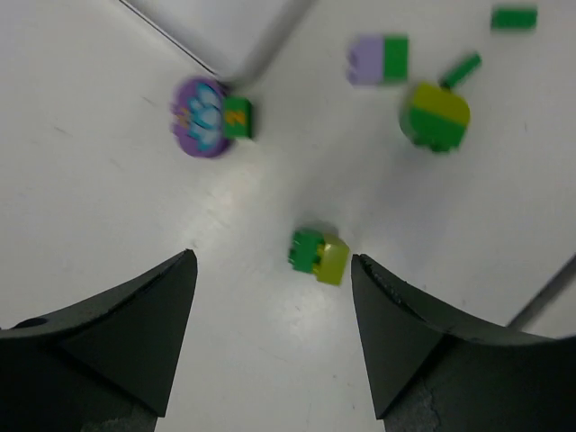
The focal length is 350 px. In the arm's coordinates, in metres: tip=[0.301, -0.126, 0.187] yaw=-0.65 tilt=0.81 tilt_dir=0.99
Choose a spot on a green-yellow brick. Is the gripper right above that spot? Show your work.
Green-yellow brick: pixel (318, 256)
Spot straight below the gripper: (295, 224)
Error right in the picture: about 0.020 m
Error up in the picture: about -0.023 m
Picture right, in the arm's axes = (cos(yaw), sin(yaw)) = (cos(-0.65), sin(-0.65)) = (0.796, -0.605)
Picture up, in the arm's axes = (-sin(yaw), cos(yaw)) = (0.605, 0.796)
Move = error right * picture right + error up * picture up = 0.020 * (0.796, -0.605) + (-0.023) * (0.605, 0.796) = (0.002, -0.030) m
Goal = tip + move = (0.301, -0.126) + (0.002, -0.030) = (0.303, -0.156) m
Distance to move = sqrt(0.002^2 + (-0.030)^2) = 0.030 m
Lined up (within 0.02 m)? 0.030 >= 0.02, so no
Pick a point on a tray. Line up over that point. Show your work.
Tray: pixel (234, 36)
Spot straight below the gripper: (295, 224)
Error right in the picture: about -0.053 m
Error up in the picture: about 0.158 m
Picture right, in the arm's axes = (cos(yaw), sin(yaw)) = (cos(-0.65), sin(-0.65)) = (0.796, -0.605)
Picture up, in the arm's axes = (-sin(yaw), cos(yaw)) = (0.605, 0.796)
Move = error right * picture right + error up * picture up = -0.053 * (0.796, -0.605) + 0.158 * (0.605, 0.796) = (0.053, 0.158) m
Goal = tip + move = (0.301, -0.126) + (0.053, 0.158) = (0.354, 0.032) m
Distance to move = sqrt(0.053^2 + 0.158^2) = 0.167 m
Lined up before the move (within 0.02 m)? 0.167 >= 0.02, so no
